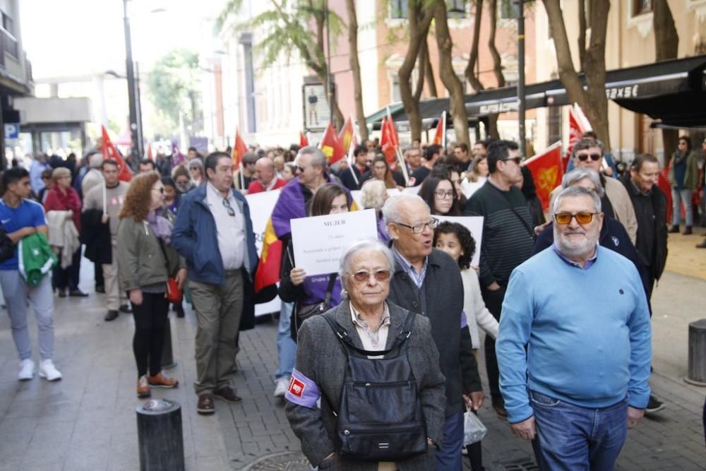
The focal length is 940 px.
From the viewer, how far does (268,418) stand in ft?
24.3

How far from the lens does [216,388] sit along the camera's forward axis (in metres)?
7.91

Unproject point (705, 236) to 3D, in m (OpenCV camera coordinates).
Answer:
(6.33, 0.01, 16.84)

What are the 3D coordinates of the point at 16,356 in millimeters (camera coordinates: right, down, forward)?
(-3569, 1288, 9961)

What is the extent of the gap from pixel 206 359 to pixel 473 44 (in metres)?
21.1

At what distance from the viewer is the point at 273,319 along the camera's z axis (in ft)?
38.4

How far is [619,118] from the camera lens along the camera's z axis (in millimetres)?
25141

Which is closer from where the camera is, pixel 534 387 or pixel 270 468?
pixel 534 387

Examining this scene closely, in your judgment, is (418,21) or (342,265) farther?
(418,21)

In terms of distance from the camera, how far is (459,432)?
4707 millimetres

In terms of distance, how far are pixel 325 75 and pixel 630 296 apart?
26934 millimetres

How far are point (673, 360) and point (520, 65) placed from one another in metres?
10.2

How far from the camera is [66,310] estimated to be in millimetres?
12781

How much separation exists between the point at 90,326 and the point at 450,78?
12554 millimetres

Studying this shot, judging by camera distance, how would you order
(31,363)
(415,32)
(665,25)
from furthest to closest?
(415,32) → (665,25) → (31,363)

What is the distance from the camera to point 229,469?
6.26 m

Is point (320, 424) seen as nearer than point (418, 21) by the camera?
Yes

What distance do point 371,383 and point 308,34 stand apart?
1141 inches

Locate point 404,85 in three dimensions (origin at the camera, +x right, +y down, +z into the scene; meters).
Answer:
(1.32, -3.83, 23.91)

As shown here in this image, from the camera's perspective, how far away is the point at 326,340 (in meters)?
3.74

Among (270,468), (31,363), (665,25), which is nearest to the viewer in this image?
(270,468)

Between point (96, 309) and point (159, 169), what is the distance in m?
25.7

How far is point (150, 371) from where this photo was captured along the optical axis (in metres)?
8.40
